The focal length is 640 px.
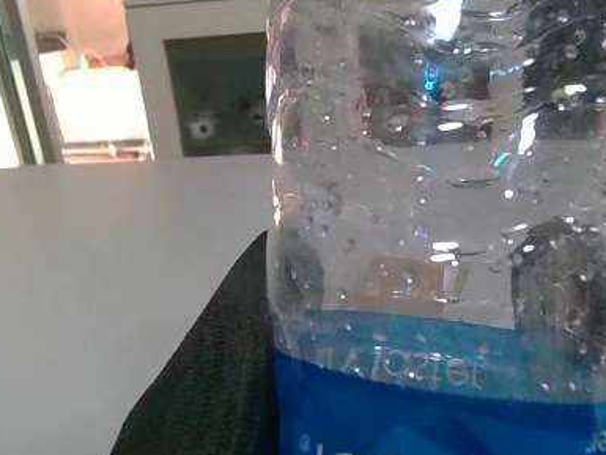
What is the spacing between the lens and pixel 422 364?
6.0 centimetres

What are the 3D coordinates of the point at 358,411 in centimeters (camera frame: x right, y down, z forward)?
(0.5, 1.7, 6.0)

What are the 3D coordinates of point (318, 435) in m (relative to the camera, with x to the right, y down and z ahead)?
(0.002, 0.020, 0.063)

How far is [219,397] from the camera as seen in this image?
6.5cm

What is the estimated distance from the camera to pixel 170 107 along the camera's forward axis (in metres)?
1.138

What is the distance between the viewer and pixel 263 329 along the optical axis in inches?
2.80

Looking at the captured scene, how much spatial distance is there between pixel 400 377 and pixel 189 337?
0.029m

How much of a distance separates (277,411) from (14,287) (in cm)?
45.2

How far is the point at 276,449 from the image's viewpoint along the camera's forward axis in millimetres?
66

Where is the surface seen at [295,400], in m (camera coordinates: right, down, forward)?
(-0.001, 0.017, 0.065)

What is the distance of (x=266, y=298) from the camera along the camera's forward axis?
0.242ft

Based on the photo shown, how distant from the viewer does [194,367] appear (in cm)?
6.9

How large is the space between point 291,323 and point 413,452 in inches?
0.70

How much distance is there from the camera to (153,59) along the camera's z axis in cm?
110.8

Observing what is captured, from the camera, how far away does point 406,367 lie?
60mm
